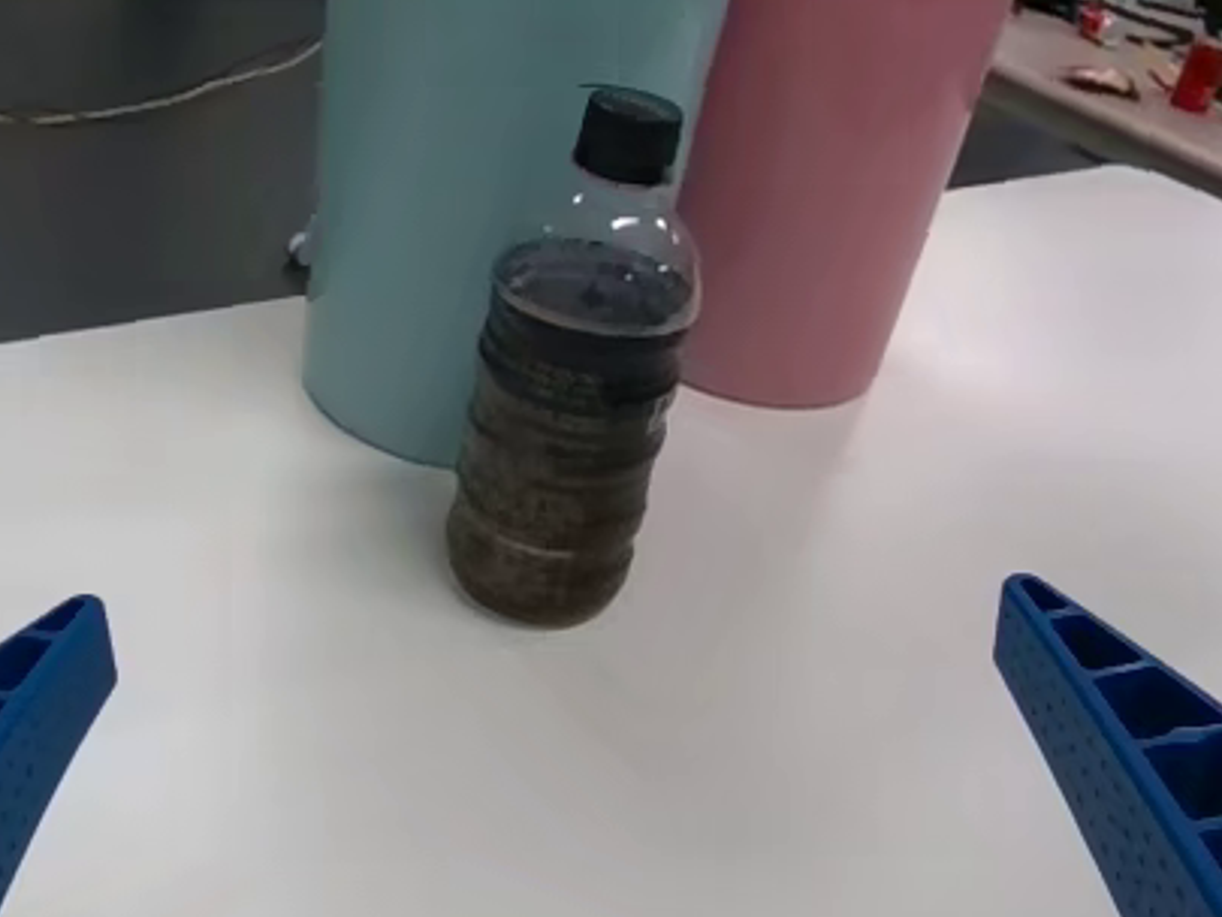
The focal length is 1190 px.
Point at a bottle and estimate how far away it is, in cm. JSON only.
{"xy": [577, 378], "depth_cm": 36.8}
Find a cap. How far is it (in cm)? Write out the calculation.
Position in the image: (623, 137)
Edge pixels: (584, 126), (678, 149)
Apparent size = √((678 − 584)² + (149 − 126)²) = 97 px
Physical size ≈ 2.9 cm
Distance = focal length × physical size / apparent size = 1190 × 2.9 / 97 = 35.6 cm
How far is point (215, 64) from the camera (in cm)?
348.2
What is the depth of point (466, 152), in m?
0.423
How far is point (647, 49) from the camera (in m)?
0.416
